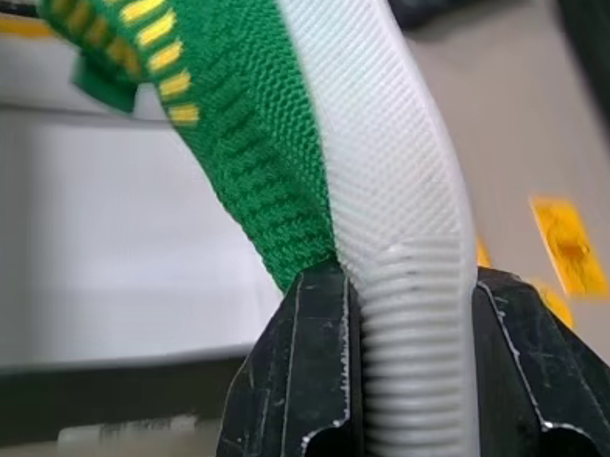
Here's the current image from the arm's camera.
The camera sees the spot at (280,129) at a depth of 10.2 cm.
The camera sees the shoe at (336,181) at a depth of 9.3 cm.
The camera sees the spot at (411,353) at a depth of 7.8 cm.
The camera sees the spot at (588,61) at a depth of 46.9 cm.
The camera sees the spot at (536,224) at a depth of 39.5 cm.
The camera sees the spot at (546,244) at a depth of 38.7 cm.
